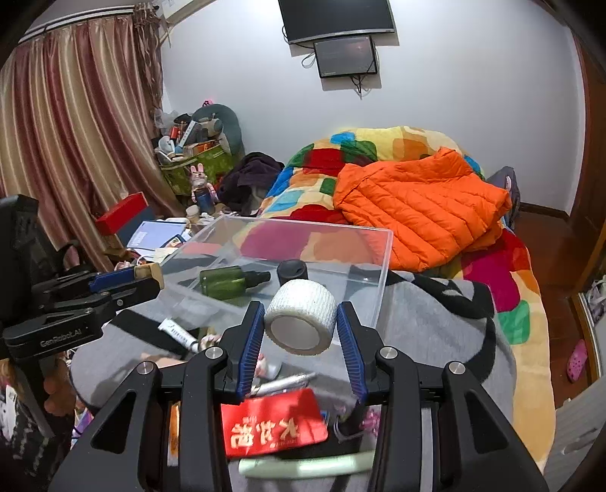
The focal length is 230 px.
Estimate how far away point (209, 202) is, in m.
1.165
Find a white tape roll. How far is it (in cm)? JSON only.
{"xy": [302, 311], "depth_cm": 10.4}
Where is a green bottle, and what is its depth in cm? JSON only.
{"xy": [228, 282], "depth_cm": 27.5}
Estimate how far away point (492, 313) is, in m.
0.208
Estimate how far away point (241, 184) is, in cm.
98.9
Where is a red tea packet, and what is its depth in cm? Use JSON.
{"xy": [268, 424], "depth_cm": 15.2}
